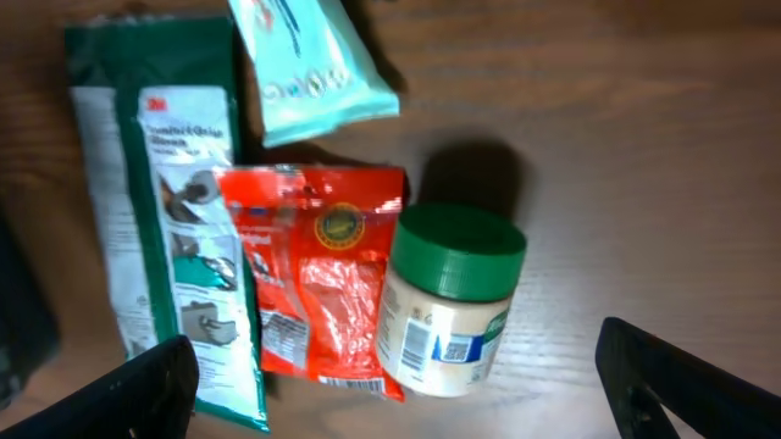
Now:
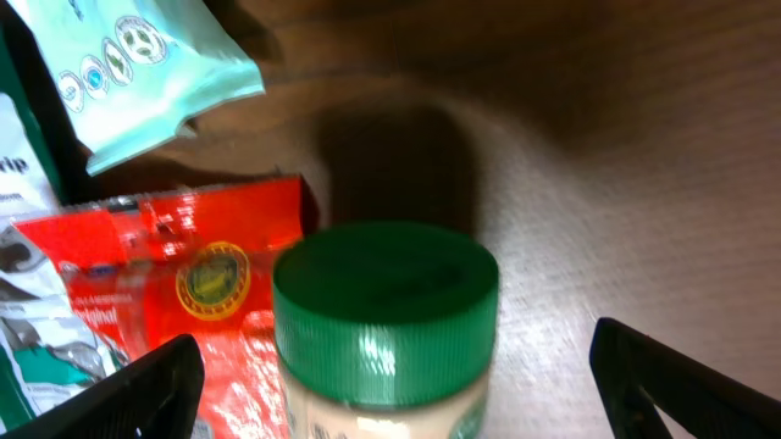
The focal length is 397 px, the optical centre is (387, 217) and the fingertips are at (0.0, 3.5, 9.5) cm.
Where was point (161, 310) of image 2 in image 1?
[302, 240]
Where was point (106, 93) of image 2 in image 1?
[298, 100]
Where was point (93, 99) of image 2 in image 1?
[287, 101]
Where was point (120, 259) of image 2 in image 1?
[273, 204]
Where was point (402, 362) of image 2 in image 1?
[466, 274]
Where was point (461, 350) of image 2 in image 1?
[498, 277]
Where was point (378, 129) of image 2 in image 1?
[462, 148]
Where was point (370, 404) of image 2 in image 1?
[444, 294]
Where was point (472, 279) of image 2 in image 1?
[509, 242]
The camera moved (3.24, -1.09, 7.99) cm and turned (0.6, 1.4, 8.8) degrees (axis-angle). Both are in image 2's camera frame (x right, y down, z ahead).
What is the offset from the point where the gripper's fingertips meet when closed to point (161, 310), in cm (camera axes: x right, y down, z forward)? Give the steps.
In image 1: (302, 240)
Lens distortion: small
With the camera's turn undone = (302, 240) rotated by (-0.6, -1.4, -8.8) degrees = (297, 258)
Shift in x = 297 - 161 = 136 px
Pixels from centre = 297 - 387 = -90 px
Depth = (focal length * move right - pixels from centre * move ahead) / shift = (397 * 3.24 - (-90) * 7.99) / 136 = (1286.28 - (-719.1)) / 136 = 2005.38 / 136 = 14.7 cm
Right of the camera = (x - centre x) * depth / focal length = (161 - 387) * 14.7 / 397 = -8.4 cm
Down from the camera = (y - centre y) * depth / focal length = (310 - 217) * 14.7 / 397 = 3.4 cm
Offset = (right, down, depth) - fingertips = (-8.4, 3.4, 14.7) - (0.0, 3.5, 9.5) = (-8.4, -0.1, 5.2) cm
Between the fingers? no
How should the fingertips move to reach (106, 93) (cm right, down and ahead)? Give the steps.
In image 1: (298, 100)
Lens distortion: small
With the camera's turn undone = (298, 100) rotated by (-0.6, -1.4, -8.8) degrees = (271, 120)
Shift in x = 271 - 106 = 165 px
Pixels from centre = 271 - 387 = -116 px
Depth = (focal length * move right - pixels from centre * move ahead) / shift = (397 * 3.24 - (-116) * 7.99) / 165 = (1286.28 - (-926.84)) / 165 = 2213.12 / 165 = 13.4 cm
Right of the camera ≈ -9.6 cm
Down from the camera ≈ -4.3 cm
Offset = (right, down, depth) - fingertips = (-9.6, -4.3, 13.4) - (0.0, 3.5, 9.5) = (-9.6, -7.8, 3.9) cm
Between the fingers? no
